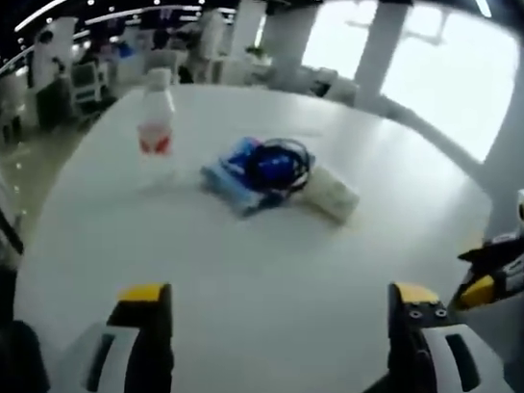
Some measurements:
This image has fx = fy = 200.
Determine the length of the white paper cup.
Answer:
roughly 8.2 cm
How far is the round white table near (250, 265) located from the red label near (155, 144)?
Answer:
roughly 19.7 cm
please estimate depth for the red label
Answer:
roughly 22.7 cm
